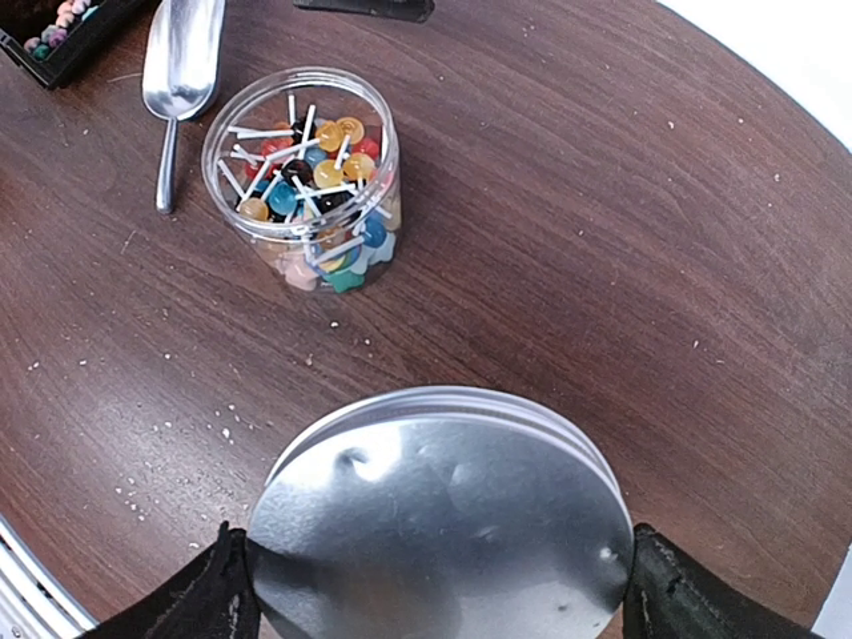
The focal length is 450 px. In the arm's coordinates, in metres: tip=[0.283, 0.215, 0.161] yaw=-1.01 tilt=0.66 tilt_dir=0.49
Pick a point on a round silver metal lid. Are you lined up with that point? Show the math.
Round silver metal lid: pixel (442, 511)
Where the gripper would land if lowered straight down: (439, 558)
Error right in the image ≈ 0.000 m
Error up in the image ≈ 0.015 m
Image right, in the arm's axes = (cos(yaw), sin(yaw)) = (cos(-1.01), sin(-1.01)) = (0.532, -0.847)
Image up, in the arm's axes = (-sin(yaw), cos(yaw)) = (0.847, 0.532)
Move = error right · image right + error up · image up = 0.000 · (0.532, -0.847) + 0.015 · (0.847, 0.532) = (0.013, 0.008) m
Target = tip + move = (0.283, 0.215) + (0.013, 0.008) = (0.296, 0.223) m
Length of the move = √(0.013² + 0.008²) = 0.015 m
Lined up (within 0.02 m)? 0.015 < 0.02, so yes
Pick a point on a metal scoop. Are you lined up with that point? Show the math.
Metal scoop: pixel (181, 59)
Where the gripper would land if lowered straight down: (439, 558)
Error right in the image ≈ -0.173 m
Error up in the image ≈ 0.275 m
Image right, in the arm's axes = (cos(yaw), sin(yaw)) = (cos(-1.01), sin(-1.01)) = (0.532, -0.847)
Image up, in the arm's axes = (-sin(yaw), cos(yaw)) = (0.847, 0.532)
Move = error right · image right + error up · image up = -0.173 · (0.532, -0.847) + 0.275 · (0.847, 0.532) = (0.141, 0.293) m
Target = tip + move = (0.283, 0.215) + (0.141, 0.293) = (0.424, 0.508) m
Length of the move = √(0.141² + 0.293²) = 0.325 m
Lined up (within 0.02 m)? 0.325 ≥ 0.02, so no
